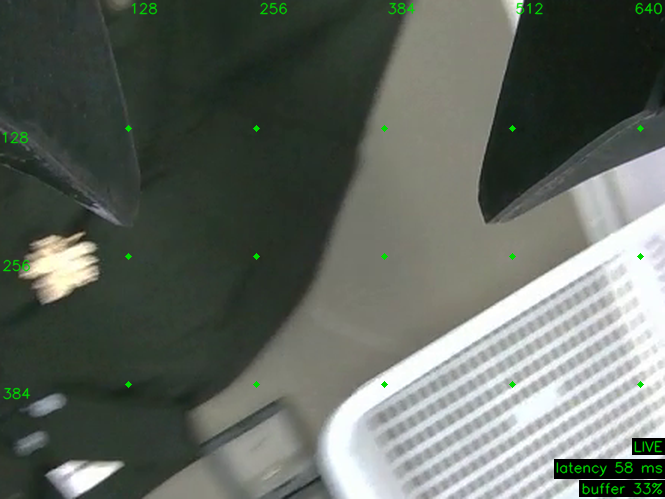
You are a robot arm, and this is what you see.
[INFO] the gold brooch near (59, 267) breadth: 5cm
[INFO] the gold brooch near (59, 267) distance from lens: 40cm
